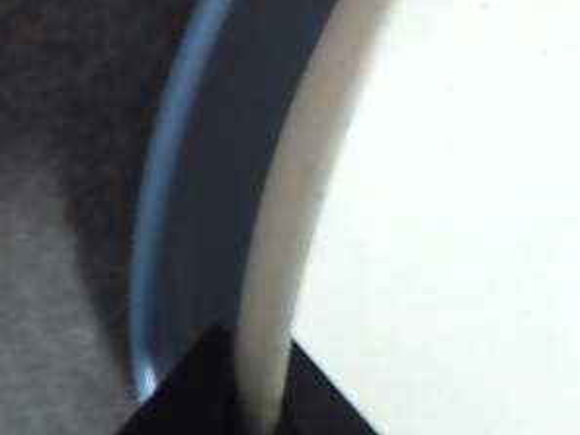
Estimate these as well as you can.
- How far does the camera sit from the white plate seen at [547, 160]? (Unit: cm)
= 14.2
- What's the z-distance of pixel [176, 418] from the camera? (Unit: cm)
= 9.6
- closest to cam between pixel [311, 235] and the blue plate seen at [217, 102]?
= pixel [311, 235]
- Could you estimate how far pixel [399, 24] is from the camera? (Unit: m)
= 0.110
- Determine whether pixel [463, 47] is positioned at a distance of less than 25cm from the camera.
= Yep
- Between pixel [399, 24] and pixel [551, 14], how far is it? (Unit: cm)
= 3.1
